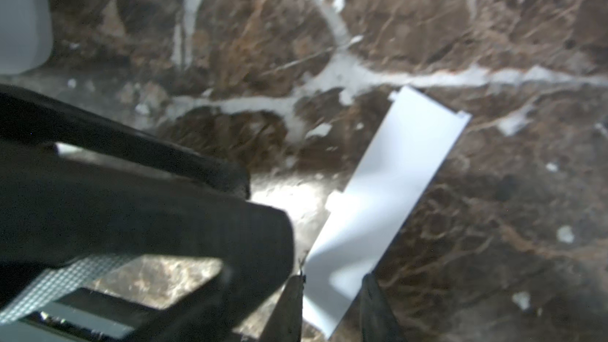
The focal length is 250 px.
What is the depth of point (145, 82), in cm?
10.7
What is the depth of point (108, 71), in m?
0.110
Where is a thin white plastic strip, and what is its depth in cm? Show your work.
Position in the image: (420, 129)
Edges: (344, 191), (400, 227)
Size in pixels = sqrt((400 - 344)^2 + (227 - 191)^2) = 67 px
Real size: about 2.5 cm
Depth = focal length * real size / size in pixels = 250 * 2.5 / 67 = 9.3 cm
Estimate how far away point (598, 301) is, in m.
0.083
